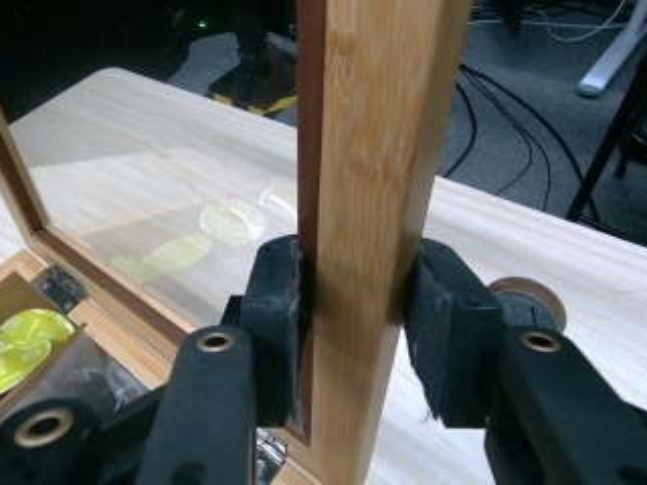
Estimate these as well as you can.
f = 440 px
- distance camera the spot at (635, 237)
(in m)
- about 1.042 m
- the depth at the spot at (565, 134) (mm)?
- about 1279 mm
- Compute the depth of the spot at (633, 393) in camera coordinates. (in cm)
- about 23.6 cm
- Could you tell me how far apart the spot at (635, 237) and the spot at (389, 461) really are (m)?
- about 1.080 m
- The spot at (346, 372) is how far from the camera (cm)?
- about 10.7 cm
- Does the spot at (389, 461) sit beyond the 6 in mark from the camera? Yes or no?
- yes
